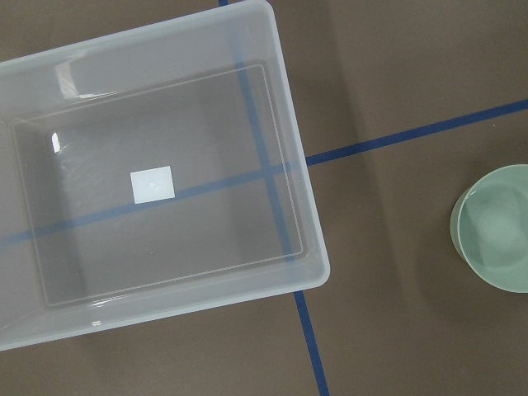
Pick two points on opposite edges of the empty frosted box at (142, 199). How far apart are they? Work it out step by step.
Actual span ≈ 24.0 cm
Endpoints: (109, 36), (166, 316)
Span in pixels = √((166 − 109)² + (316 − 36)²) = 286 px
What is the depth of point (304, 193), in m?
0.336
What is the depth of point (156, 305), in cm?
35.1
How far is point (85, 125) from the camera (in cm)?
42.5
